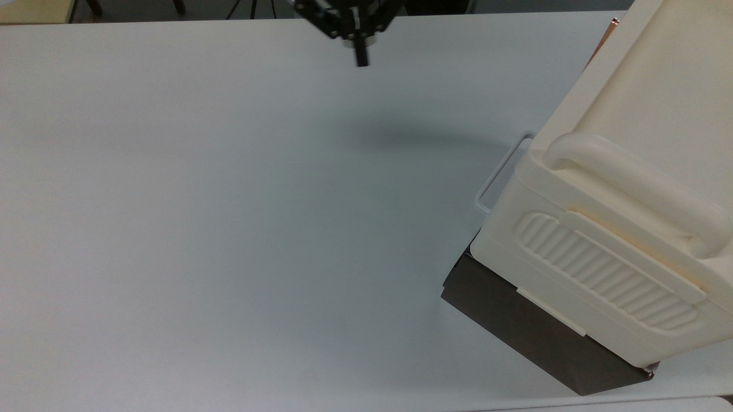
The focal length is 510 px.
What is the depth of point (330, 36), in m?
0.571
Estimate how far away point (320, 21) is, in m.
0.557
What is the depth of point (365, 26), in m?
0.561
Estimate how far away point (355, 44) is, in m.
0.582
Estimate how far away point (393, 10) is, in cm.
54.7
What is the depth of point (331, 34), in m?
0.568
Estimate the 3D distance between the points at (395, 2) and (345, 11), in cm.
5.4
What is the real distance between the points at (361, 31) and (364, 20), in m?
0.016
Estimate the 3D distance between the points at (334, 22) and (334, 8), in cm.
3.6
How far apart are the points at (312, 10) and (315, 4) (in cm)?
0.6
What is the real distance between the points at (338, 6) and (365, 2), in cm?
2.9
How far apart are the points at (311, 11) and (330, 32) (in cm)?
3.2
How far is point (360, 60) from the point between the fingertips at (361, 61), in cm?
0.2
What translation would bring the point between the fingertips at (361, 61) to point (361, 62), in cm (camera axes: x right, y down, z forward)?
0.0, 0.3, -0.8
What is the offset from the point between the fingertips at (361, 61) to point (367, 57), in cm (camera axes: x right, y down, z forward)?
0.8, -0.1, -1.2
